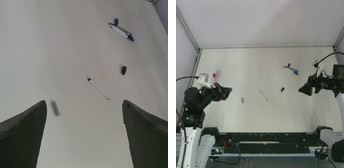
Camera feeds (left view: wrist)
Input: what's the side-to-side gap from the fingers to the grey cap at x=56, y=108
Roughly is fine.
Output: 71 mm to the left
